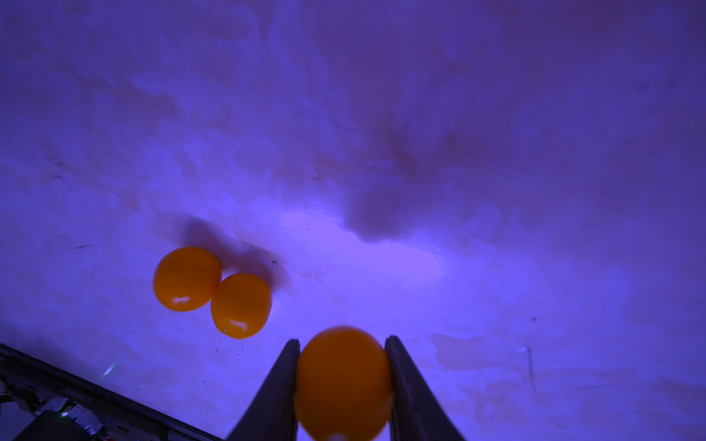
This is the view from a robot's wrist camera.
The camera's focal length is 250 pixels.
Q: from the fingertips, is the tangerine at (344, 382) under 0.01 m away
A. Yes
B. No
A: B.
